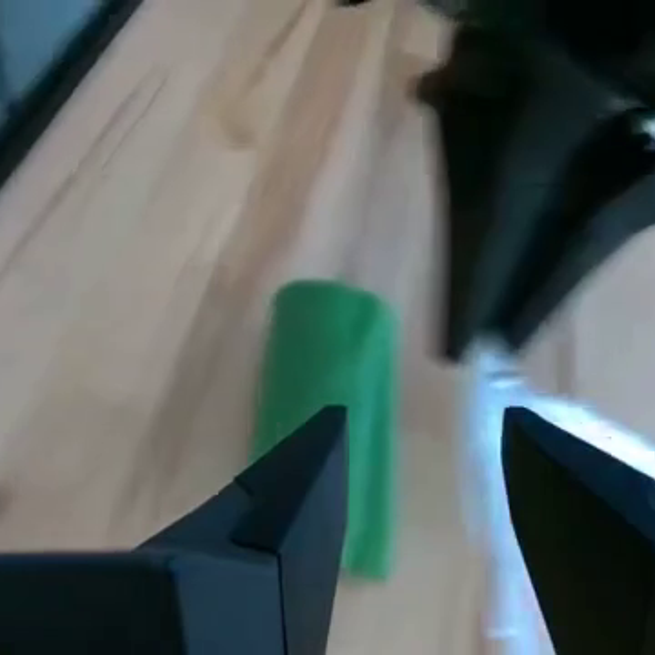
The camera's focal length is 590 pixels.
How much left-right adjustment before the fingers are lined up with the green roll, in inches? Left by 1.0 inches.
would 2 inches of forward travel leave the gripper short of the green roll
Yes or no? Yes.
